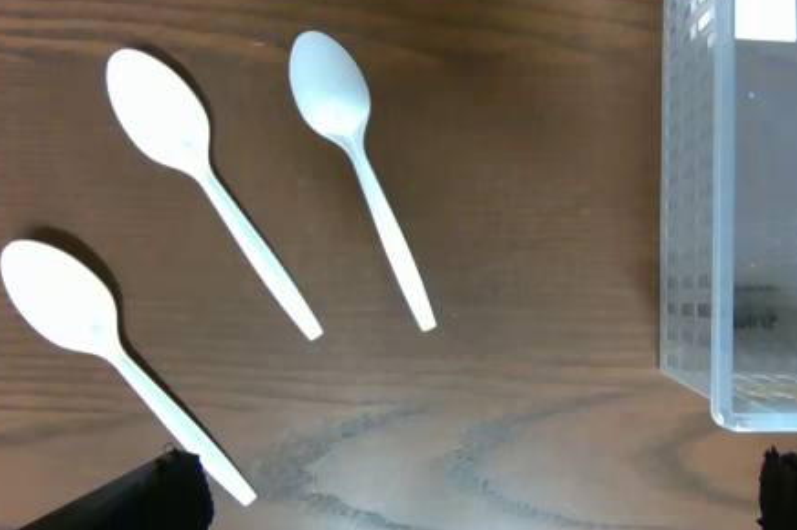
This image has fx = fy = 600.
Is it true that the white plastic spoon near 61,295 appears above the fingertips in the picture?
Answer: yes
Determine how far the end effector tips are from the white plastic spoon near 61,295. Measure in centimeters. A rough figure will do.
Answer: about 28 cm
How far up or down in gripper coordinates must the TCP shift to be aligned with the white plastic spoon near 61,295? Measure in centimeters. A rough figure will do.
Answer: down by 6 cm
